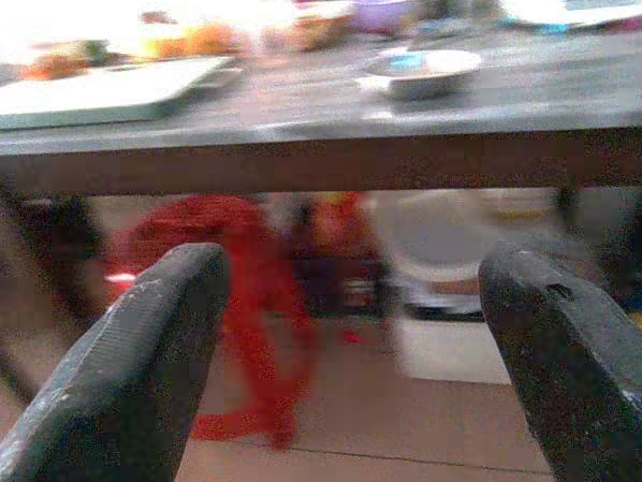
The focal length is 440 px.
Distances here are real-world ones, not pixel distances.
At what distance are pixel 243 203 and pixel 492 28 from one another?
563mm

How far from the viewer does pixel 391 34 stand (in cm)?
82.7

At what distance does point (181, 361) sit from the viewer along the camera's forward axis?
72 mm

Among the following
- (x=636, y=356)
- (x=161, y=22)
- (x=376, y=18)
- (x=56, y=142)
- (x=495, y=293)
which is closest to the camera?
(x=636, y=356)

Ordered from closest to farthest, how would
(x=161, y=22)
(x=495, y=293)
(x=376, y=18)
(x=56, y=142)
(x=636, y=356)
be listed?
(x=636, y=356)
(x=495, y=293)
(x=56, y=142)
(x=376, y=18)
(x=161, y=22)

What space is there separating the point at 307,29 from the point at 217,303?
0.806 m

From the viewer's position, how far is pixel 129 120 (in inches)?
21.21

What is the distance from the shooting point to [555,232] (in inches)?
37.68

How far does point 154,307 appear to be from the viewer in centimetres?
6.9

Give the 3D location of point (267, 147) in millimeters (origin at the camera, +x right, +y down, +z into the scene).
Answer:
(-57, -101, 480)

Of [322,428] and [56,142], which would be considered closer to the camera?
[56,142]

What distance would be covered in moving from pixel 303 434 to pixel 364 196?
579 millimetres

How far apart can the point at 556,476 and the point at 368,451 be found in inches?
35.91

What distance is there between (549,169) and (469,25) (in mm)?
490

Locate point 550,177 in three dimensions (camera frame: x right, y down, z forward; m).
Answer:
(0.248, -0.069, 0.469)

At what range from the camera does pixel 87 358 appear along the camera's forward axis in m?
0.060

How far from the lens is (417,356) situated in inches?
38.15

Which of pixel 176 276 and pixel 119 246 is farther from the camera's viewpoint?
pixel 119 246

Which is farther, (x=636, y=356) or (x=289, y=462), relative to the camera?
(x=289, y=462)

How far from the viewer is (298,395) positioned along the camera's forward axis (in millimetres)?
949

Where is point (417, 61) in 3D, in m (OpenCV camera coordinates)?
(0.130, -0.243, 0.591)

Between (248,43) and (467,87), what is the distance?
1.586 ft

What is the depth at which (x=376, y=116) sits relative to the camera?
1.461ft
